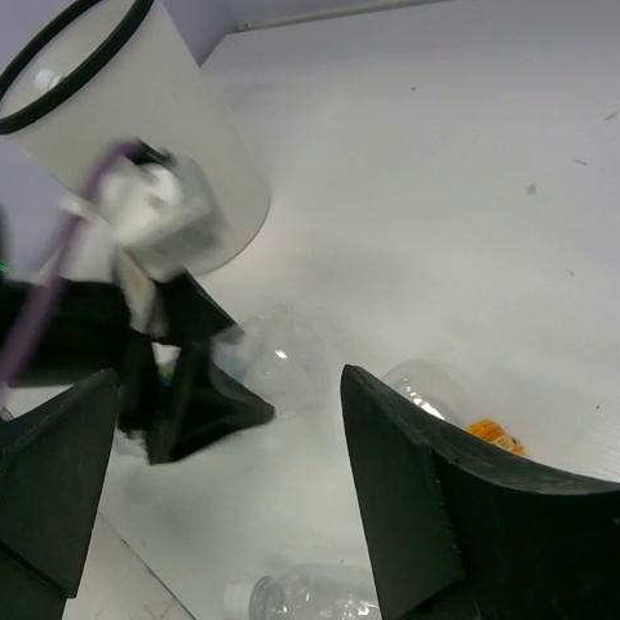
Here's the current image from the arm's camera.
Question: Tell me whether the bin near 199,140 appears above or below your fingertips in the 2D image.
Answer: Above.

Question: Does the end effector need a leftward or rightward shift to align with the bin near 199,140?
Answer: Left.

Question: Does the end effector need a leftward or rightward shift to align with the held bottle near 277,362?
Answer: Right.

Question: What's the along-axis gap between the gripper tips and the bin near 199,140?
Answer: 33.6 cm.

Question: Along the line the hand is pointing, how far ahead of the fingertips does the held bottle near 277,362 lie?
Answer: 17.4 cm.

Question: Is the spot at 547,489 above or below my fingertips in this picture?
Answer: Below.

